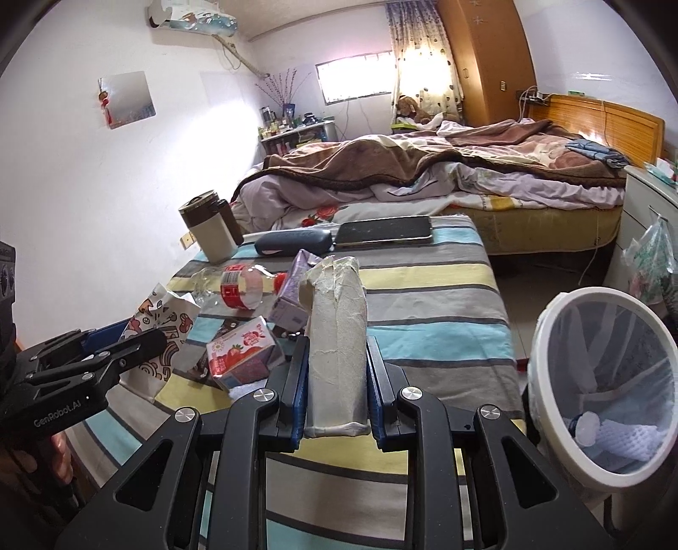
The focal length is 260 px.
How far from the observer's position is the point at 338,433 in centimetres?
7.8

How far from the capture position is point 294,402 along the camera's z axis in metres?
0.076

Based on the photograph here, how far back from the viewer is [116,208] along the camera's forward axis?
102.1 cm

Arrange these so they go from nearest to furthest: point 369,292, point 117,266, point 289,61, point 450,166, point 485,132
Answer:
point 369,292, point 450,166, point 117,266, point 485,132, point 289,61

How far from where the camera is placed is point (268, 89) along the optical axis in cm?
232.0

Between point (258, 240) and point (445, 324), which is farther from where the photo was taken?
point (258, 240)

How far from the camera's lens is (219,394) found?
0.235m

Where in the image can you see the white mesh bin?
(546,381)

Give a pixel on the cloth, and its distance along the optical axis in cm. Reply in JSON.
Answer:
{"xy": [424, 296], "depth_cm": 27.7}

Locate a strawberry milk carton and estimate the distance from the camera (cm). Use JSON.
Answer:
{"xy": [240, 353], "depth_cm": 23.4}

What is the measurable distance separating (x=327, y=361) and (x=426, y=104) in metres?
2.956

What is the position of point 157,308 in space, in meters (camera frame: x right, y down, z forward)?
(-0.115, 0.018, 0.145)

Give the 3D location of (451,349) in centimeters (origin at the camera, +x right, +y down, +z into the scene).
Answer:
(10.8, 6.2, 21.3)

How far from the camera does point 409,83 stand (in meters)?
2.050

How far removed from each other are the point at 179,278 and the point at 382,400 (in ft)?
1.740

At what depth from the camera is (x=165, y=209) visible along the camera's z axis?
1380 mm

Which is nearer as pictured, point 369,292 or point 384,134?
point 369,292

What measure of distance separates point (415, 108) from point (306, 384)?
2.834 metres

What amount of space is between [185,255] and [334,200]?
1197 mm

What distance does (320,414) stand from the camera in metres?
0.082
